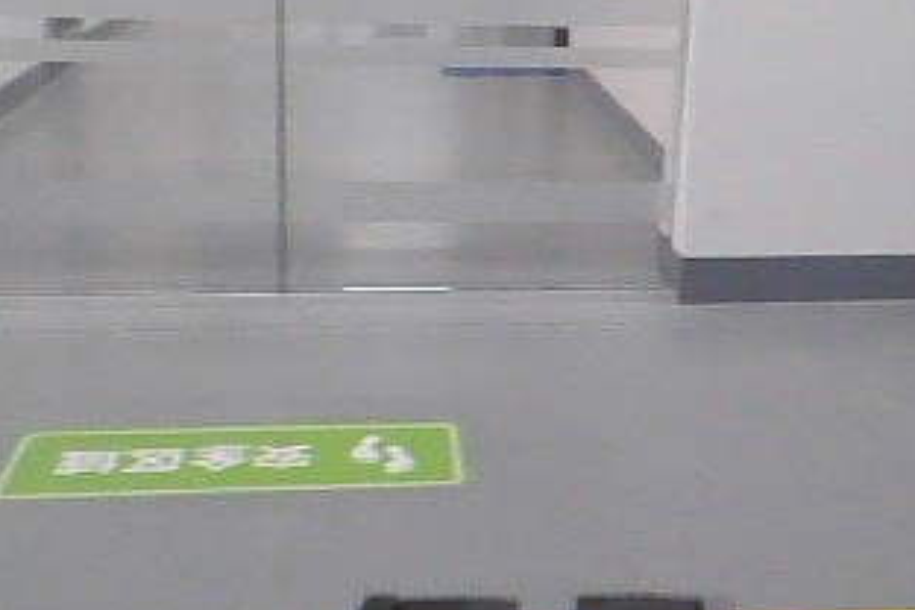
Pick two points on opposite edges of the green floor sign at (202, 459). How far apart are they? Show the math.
Actual span ≈ 74.6 cm
Endpoints: (6, 466), (457, 452)
Span in the image = sqrt((457 - 6)^2 + (466 - 452)^2) = 451 px
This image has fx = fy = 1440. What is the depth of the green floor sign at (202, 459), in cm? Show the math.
Depth = focal length * actual span / span in the image = 1440 * 74.6 / 451 = 238.2 cm
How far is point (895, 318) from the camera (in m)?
3.26
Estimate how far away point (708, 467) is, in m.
2.45
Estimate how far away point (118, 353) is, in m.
2.92
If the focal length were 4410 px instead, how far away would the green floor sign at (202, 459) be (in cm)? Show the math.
Depth = focal length * actual span / span in the image = 4410 * 74.6 / 451 = 729.5 cm
